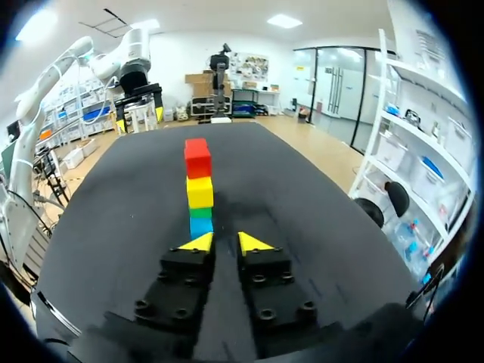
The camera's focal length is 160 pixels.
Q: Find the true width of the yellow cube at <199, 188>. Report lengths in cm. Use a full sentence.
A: Width-wise, the yellow cube at <199, 188> comes in at 3.1 cm.
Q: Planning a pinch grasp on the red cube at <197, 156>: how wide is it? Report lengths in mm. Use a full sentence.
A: The span of the red cube at <197, 156> from edge to edge is 30 mm.
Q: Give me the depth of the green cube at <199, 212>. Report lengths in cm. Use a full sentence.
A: The distance between the lens and the green cube at <199, 212> is 20.9 cm.
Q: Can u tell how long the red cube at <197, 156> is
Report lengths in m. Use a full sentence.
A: The object referred to as the red cube at <197, 156> is roughly 0.043 m long.
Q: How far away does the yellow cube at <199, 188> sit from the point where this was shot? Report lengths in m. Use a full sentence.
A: Measured from the camera, the yellow cube at <199, 188> is 0.181 m away.
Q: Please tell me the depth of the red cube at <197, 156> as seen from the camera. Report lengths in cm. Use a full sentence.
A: The red cube at <197, 156> has a depth from the camera of 18.3 cm.
